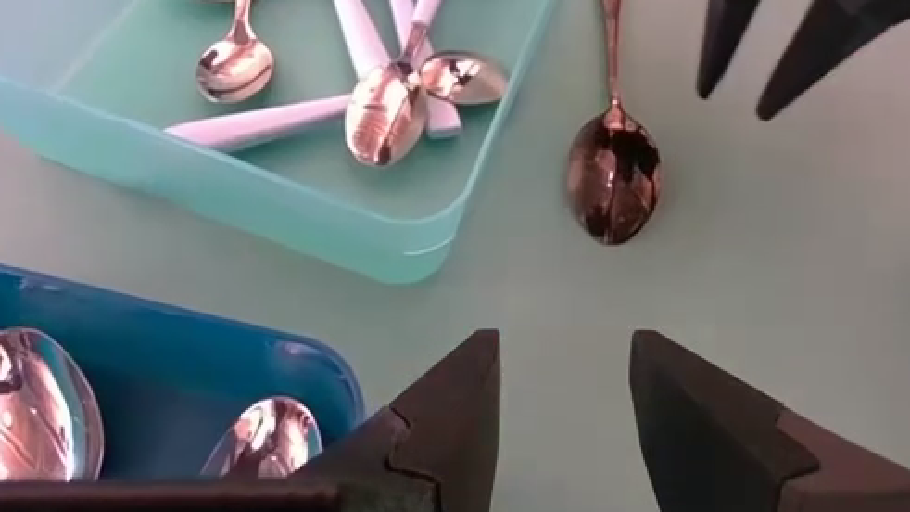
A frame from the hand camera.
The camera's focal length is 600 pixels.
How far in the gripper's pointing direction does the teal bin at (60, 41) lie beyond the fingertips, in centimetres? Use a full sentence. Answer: The approach depth from the fingertips to the teal bin at (60, 41) is about 15.9 centimetres.
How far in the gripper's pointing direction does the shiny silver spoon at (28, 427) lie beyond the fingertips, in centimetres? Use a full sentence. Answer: The approach depth from the fingertips to the shiny silver spoon at (28, 427) is about 4.1 centimetres.
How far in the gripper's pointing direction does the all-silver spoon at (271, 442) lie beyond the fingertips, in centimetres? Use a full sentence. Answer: The approach depth from the fingertips to the all-silver spoon at (271, 442) is about 4.2 centimetres.
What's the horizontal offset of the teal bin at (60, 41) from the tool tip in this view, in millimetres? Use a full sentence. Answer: The side offset from the fingertips to the teal bin at (60, 41) works out to 195 millimetres to the left.
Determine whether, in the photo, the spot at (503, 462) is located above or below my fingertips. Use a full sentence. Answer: The spot at (503, 462) appears below the fingertips in the photo.
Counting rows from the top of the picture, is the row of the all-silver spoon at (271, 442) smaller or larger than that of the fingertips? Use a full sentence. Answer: The row number is larger for the all-silver spoon at (271, 442).
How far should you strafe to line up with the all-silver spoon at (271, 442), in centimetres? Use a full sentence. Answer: Relative to the jaws, the side-to-side position of the all-silver spoon at (271, 442) is 7.8 centimetres to the left.
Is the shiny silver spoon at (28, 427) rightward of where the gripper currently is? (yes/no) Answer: No
